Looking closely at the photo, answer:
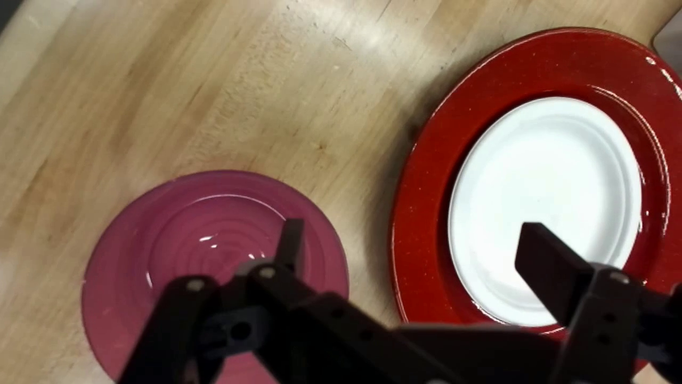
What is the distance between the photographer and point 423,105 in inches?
9.57

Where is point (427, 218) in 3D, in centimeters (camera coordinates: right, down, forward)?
(5.1, 1.6, 23.1)

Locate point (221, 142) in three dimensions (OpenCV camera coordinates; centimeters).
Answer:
(-6.5, -2.7, 21.4)

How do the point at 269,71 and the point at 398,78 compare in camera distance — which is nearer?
the point at 269,71

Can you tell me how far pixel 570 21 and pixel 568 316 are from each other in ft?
0.732

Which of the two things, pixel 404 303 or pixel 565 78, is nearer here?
pixel 404 303

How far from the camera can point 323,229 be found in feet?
0.686

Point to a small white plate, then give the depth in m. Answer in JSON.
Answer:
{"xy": [543, 186], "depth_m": 0.263}

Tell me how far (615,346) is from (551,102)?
0.202m

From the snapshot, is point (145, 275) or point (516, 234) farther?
point (516, 234)

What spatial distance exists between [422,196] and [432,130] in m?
0.038

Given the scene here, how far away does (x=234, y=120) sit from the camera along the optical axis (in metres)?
0.215

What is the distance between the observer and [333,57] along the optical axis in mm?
225

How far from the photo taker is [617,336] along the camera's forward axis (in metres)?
0.084

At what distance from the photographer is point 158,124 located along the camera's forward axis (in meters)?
0.205

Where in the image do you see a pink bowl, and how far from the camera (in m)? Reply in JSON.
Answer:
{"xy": [213, 229], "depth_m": 0.217}

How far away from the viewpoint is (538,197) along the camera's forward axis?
0.263 meters

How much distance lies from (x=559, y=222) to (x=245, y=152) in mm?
215

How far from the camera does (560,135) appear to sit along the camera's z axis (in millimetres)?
258

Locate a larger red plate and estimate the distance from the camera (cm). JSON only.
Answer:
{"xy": [427, 213], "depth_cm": 23.0}
